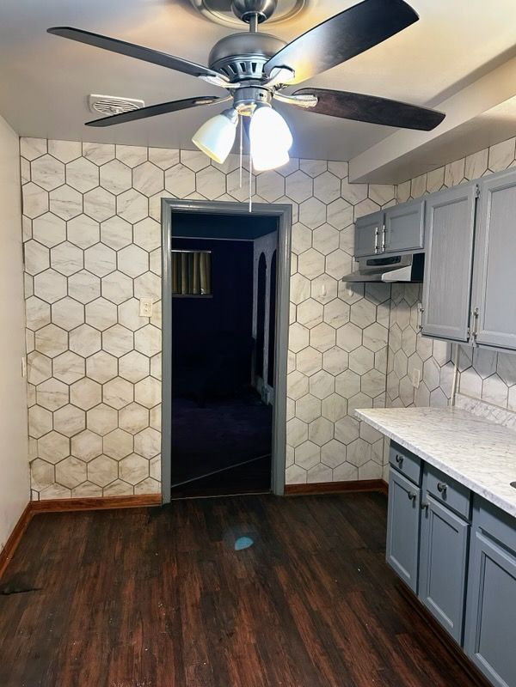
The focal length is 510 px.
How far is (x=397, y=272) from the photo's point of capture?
2877mm

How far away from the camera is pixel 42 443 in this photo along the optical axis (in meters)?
3.39

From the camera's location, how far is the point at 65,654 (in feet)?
6.93

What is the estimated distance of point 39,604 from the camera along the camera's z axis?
245 centimetres

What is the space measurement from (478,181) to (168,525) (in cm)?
266

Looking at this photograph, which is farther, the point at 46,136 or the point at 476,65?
the point at 46,136

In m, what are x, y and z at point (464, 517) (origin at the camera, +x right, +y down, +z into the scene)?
(0.81, 0.68, 1.99)

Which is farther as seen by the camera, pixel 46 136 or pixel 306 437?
pixel 306 437

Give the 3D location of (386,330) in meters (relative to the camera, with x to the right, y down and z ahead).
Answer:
(0.97, -0.10, 3.85)

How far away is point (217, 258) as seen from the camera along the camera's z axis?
296 inches

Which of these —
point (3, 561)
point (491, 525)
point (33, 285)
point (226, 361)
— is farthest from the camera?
point (226, 361)

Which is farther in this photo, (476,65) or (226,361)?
(226,361)

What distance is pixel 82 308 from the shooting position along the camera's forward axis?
337cm

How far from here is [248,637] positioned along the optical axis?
224 cm

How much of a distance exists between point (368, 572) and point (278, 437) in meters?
1.21

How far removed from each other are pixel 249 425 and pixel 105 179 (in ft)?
10.9

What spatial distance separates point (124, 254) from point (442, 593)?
8.70ft

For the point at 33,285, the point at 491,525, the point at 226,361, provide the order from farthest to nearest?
the point at 226,361
the point at 33,285
the point at 491,525

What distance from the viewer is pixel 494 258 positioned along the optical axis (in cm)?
219

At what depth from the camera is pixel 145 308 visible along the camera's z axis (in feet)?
11.3

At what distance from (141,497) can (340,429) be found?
5.04 feet

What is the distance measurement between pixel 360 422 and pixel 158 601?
79.0 inches

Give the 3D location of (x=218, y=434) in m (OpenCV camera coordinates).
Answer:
(-0.42, 0.98, 5.41)
